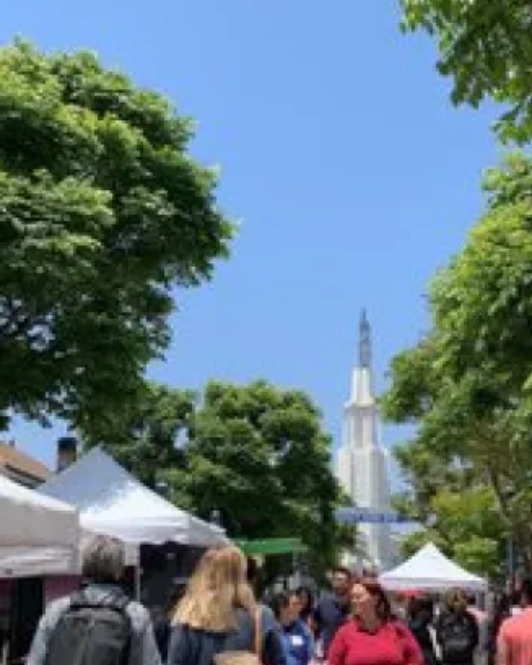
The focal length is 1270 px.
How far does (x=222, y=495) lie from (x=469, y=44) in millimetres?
49283

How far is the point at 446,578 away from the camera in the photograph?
101ft

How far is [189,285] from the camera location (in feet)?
76.5

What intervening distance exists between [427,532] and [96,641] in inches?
2401

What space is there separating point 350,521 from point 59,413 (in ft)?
159

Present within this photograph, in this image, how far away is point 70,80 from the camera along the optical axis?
77.9ft

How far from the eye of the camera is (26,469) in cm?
5724

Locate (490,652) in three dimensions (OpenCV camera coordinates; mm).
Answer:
(4136, 5911, 23016)

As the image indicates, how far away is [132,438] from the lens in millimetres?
57594

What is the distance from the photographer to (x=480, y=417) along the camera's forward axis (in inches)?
762

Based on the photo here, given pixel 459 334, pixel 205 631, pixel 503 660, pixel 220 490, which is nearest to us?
pixel 205 631

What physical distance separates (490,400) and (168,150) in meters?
8.05

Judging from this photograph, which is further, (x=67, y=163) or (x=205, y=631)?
(x=67, y=163)

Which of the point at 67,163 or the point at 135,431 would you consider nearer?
the point at 67,163

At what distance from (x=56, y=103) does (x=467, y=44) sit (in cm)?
1476

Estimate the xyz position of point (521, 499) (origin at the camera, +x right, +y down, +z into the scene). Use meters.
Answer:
(5.06, 3.32, 24.83)

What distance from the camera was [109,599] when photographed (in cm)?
572

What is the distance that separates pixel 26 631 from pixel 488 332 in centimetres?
1067

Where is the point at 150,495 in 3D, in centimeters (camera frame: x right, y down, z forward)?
(-157, 222, 1735)

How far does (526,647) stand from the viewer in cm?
802

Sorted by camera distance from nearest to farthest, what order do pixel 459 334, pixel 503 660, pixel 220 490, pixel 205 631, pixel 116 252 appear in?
1. pixel 205 631
2. pixel 503 660
3. pixel 459 334
4. pixel 116 252
5. pixel 220 490

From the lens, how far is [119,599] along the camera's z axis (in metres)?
5.76

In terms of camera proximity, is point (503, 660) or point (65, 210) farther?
point (65, 210)
